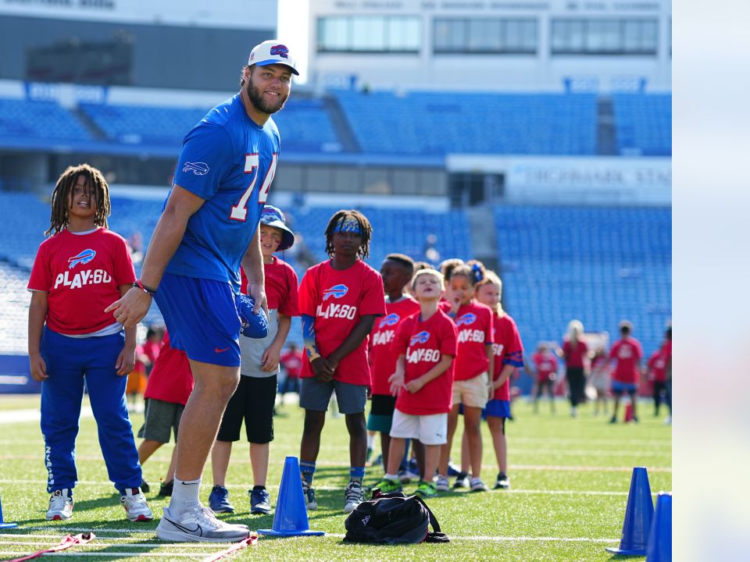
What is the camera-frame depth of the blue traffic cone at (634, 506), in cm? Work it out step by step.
Edges: (646, 468), (617, 555)
True size parallel to the image plane ≈ 40.0 cm
Size in pixels = √((646 − 617)² + (555 − 468)²) = 92 px
Focal length ≈ 2290 px
Depth = focal length × true size ÷ size in pixels = 2290 × 40.0 ÷ 92 = 995.7 cm
